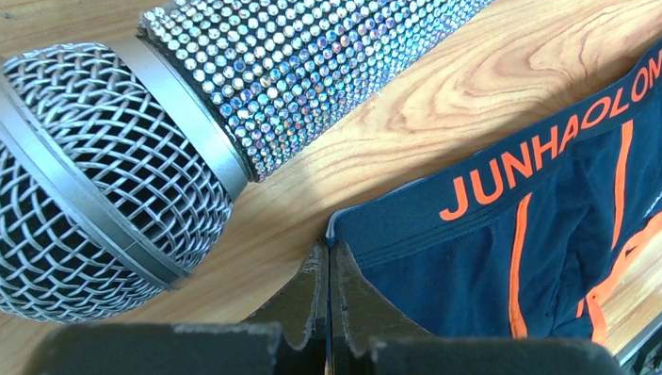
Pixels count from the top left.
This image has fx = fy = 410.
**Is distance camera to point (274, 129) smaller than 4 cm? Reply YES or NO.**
NO

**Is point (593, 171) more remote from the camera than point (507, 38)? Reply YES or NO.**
YES

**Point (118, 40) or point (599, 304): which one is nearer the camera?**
point (118, 40)

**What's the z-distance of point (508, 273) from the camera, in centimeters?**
21.5 cm

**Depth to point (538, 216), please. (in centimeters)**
22.2 cm

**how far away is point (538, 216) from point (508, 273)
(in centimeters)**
3.6 cm

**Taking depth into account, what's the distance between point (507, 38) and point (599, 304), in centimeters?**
26.4 cm

